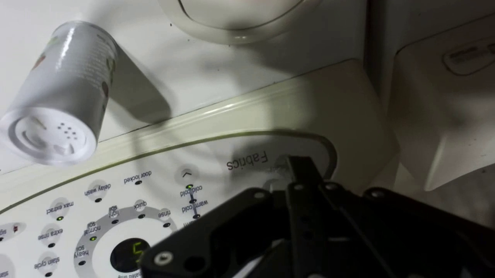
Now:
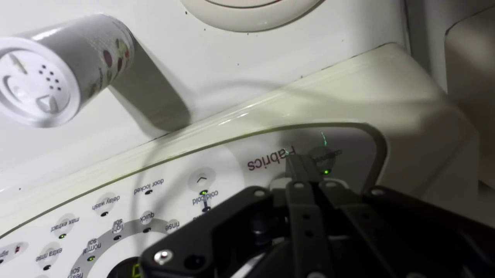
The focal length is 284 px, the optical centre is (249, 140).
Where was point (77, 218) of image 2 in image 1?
[71, 203]
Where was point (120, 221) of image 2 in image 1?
[115, 207]
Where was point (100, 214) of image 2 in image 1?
[94, 200]
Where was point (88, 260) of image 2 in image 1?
[90, 240]
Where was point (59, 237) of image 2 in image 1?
[57, 219]
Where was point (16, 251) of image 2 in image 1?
[14, 230]
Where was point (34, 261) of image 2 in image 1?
[37, 239]
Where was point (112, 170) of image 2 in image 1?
[98, 158]
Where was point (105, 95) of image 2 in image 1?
hidden
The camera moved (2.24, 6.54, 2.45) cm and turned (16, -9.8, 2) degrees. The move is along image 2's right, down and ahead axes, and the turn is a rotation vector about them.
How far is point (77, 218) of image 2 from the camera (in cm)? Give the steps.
Same point in image 1: (71, 203)
Lens distortion: small
Corrected for the turn = (71, 203) rotated by (-16, 9.8, -2) degrees = (122, 290)
Parallax in y = 290 − 218 = 72 px
Pixels from centre = 290 − 140 = 150 px
Depth = (focal length × move down − pixels from centre × move ahead) ÷ parallax = (284 × 6.54 − 150 × 2.45) ÷ 72 = (1857.36 − 367.5) ÷ 72 = 1489.86 ÷ 72 = 20.7 cm
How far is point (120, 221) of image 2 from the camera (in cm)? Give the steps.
Same point in image 1: (115, 207)
Lens distortion: small
Corrected for the turn = (115, 207) rotated by (-16, 9.8, -2) degrees = (163, 296)
Parallax in y = 296 − 221 = 75 px
Pixels from centre = 296 − 140 = 156 px
Depth = (focal length × move down − pixels from centre × move ahead) ÷ parallax = (284 × 6.54 − 156 × 2.45) ÷ 75 = (1857.36 − 382.2) ÷ 75 = 1475.16 ÷ 75 = 19.7 cm
